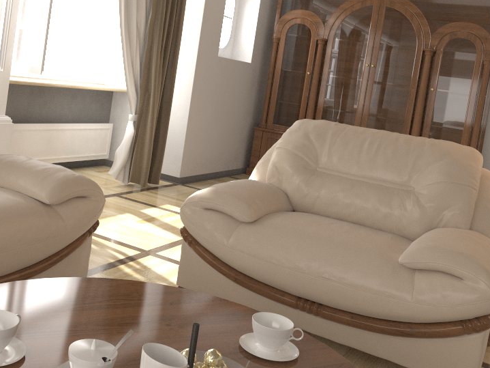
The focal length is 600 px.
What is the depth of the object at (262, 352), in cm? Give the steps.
Endpoints: (239, 341), (299, 355)
Real size ≈ 15.4 cm
Size in the image = √((299 − 239)² + (355 − 341)²) = 62 px
Distance = focal length × real size / size in the image = 600 × 15.4 / 62 = 149.0 cm
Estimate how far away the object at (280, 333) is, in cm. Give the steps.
Endpoints: (253, 331), (302, 331)
Real size ≈ 12.3 cm
Size in the image = 302 − 253 = 49 px
Distance = focal length × real size / size in the image = 600 × 12.3 / 49 = 150.6 cm
